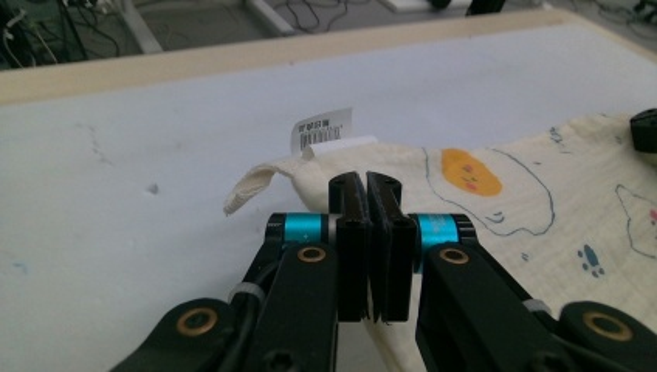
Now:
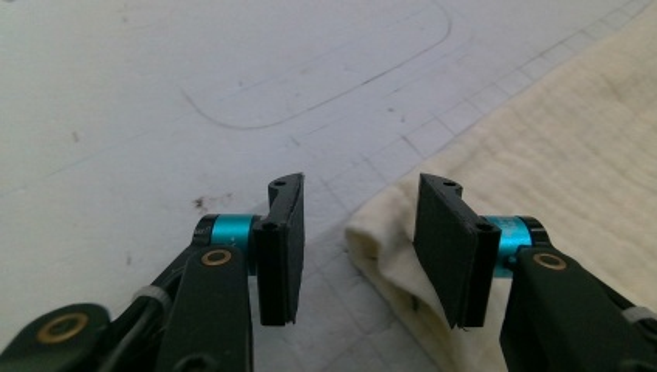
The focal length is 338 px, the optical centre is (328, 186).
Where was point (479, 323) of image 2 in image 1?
on the gripper
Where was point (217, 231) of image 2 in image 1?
on the gripper
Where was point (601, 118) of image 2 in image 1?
out of view
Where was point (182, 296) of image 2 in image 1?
on the gripper
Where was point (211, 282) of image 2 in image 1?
on the gripper
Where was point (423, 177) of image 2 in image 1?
on the gripper
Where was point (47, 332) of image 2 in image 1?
on the gripper
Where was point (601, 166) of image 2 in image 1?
out of view
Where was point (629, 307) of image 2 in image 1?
on the gripper
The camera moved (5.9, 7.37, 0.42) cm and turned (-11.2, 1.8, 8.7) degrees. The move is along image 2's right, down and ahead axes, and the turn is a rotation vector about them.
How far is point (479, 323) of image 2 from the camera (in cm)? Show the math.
Match in image 1: it moves with the camera, so can't triangulate
Estimated depth ≈ 7.4 cm
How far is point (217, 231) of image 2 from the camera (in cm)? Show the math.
Match in image 1: it moves with the camera, so can't triangulate
Estimated depth ≈ 7.8 cm
